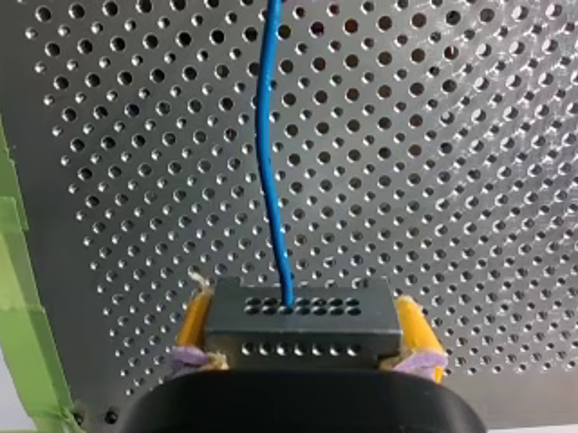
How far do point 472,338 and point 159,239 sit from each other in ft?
0.83

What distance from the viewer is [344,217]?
15.08 inches

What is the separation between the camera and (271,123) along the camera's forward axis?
1.164 ft

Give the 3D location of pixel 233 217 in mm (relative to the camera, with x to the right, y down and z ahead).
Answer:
(-39, 1, 384)

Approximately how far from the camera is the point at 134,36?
0.33 metres

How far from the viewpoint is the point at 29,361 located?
43.9 centimetres

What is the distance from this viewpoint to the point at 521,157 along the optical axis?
1.202 ft

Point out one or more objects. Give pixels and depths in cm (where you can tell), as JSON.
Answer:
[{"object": "thin blue cable", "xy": [270, 163]}, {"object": "dark grey rectangular connector block", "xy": [304, 313]}, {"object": "perforated metal bench", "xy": [497, 181], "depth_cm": 37.0}]

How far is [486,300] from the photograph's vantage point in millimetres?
412

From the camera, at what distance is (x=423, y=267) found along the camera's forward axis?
404 millimetres

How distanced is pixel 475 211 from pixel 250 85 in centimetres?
17.8

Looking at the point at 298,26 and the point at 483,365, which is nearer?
the point at 298,26

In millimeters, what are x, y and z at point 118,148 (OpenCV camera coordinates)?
(-113, -45, 363)

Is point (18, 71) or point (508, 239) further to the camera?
point (508, 239)

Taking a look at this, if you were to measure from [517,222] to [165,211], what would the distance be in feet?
0.82

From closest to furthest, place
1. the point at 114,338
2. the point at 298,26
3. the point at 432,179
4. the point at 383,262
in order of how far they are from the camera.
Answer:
the point at 298,26, the point at 432,179, the point at 383,262, the point at 114,338

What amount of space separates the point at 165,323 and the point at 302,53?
228 mm

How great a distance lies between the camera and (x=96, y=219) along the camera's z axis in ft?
1.26
